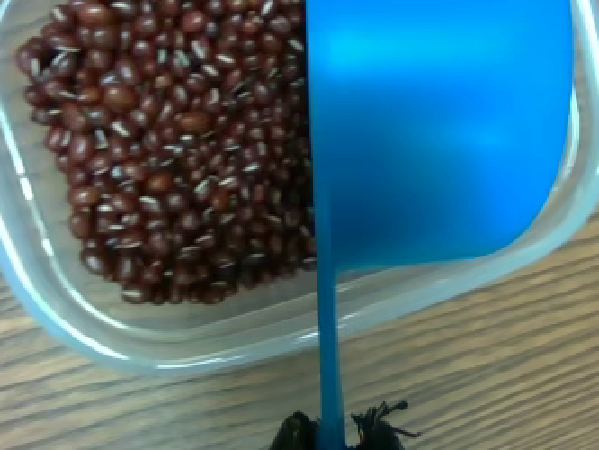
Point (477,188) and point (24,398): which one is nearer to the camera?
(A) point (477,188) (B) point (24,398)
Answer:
A
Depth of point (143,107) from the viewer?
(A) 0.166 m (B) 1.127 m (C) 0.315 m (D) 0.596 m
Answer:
A
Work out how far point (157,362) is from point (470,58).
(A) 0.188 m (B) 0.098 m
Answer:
B
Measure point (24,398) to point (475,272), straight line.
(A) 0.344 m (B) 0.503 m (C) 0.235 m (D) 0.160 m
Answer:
D
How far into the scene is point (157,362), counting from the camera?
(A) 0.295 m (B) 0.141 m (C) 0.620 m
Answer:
B
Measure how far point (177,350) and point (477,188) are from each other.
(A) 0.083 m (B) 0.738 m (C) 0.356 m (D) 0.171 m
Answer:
A
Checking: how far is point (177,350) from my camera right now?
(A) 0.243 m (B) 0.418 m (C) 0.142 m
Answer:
C
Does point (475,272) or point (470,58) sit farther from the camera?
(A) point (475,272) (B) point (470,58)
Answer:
A
